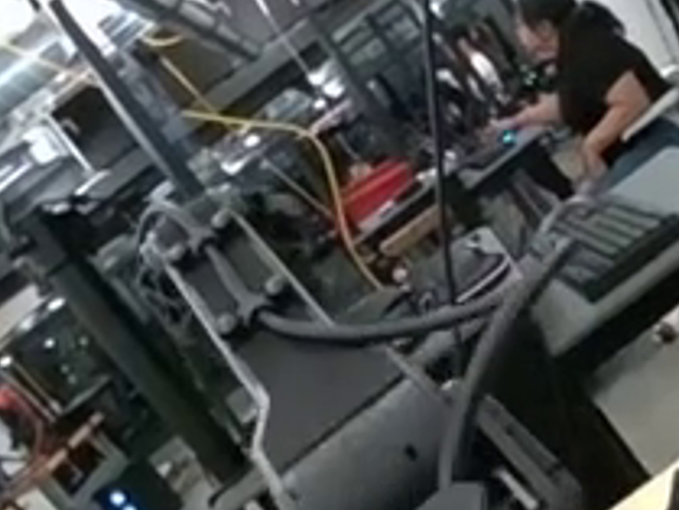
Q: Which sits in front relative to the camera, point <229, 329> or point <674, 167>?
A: point <229, 329>
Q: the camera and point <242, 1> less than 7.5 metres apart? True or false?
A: true
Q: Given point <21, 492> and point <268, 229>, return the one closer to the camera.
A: point <268, 229>
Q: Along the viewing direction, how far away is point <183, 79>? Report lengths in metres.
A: about 4.83 metres
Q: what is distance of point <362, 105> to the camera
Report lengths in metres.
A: about 4.83 metres
